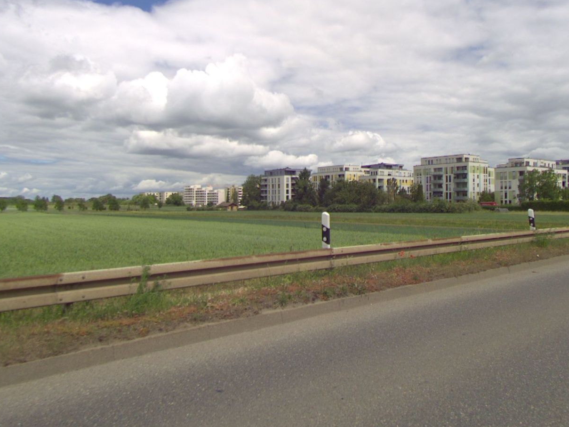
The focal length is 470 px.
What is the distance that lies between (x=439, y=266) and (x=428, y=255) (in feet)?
2.33

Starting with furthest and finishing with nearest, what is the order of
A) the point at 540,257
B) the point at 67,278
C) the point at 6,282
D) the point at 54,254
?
the point at 54,254, the point at 67,278, the point at 6,282, the point at 540,257

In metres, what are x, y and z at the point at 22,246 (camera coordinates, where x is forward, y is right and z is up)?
(24.42, -13.70, -1.64)

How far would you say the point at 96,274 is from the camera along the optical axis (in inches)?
492

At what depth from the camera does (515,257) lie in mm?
9866

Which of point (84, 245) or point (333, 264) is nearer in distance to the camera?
point (333, 264)

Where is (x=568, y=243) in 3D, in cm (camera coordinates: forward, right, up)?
(1235, 745, -75)

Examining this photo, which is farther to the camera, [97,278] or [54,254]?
[54,254]

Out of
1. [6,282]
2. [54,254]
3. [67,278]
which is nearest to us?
[6,282]

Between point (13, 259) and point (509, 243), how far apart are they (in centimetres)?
1801

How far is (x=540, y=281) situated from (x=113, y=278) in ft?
32.6

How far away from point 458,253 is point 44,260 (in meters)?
15.5

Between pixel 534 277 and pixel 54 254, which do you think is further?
pixel 54 254

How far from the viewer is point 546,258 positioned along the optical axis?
10.6 m

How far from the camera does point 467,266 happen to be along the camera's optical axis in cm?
857

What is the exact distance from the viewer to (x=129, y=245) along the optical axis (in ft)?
77.9

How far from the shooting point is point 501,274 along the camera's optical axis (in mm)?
9069

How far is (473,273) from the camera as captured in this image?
8.48m

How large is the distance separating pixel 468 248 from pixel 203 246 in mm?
14895

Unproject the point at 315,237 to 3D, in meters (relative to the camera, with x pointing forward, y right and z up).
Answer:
(29.96, 1.98, -1.42)

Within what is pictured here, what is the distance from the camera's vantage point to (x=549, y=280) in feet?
27.7

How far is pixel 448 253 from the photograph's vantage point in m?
9.51

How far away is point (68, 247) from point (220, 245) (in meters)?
7.23
